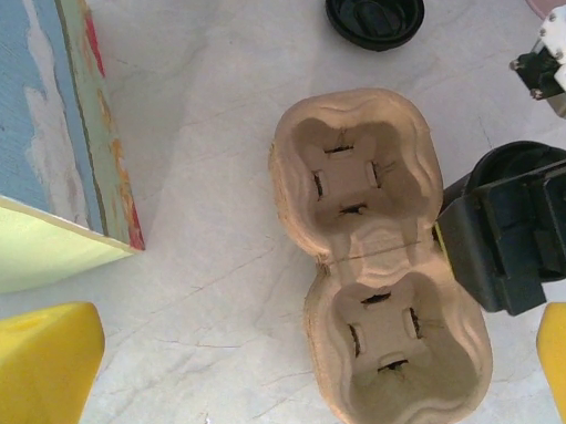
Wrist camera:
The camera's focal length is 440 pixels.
1. A vertical line starts at the photo's centre and slides sideways. To reach a side edge without ever crossing the round black lid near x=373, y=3, which way should it slide, right or left?
Left.
2. Does dragging the round black lid rightward take it away from the middle of the image?
Yes.
